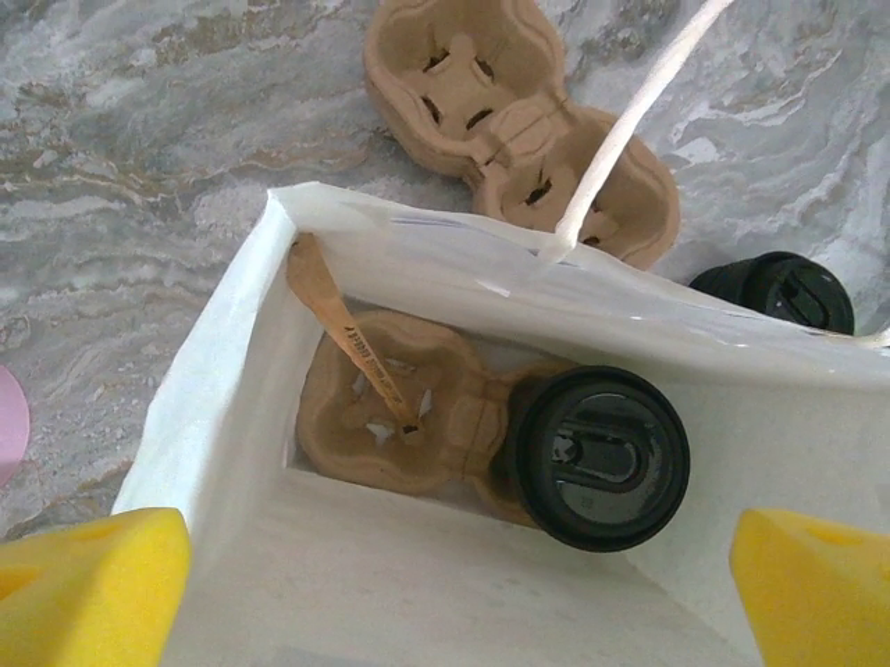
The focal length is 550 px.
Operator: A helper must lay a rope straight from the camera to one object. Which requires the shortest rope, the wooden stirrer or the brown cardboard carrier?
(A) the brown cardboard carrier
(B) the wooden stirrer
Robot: B
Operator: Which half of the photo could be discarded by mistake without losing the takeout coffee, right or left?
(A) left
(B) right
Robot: A
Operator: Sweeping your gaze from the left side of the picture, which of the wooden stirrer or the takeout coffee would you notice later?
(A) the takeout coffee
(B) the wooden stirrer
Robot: A
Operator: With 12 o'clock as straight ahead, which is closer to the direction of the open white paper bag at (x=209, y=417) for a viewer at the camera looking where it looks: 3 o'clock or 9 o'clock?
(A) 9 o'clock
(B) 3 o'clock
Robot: A
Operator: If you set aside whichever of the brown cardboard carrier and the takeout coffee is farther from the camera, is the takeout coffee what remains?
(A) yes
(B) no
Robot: A
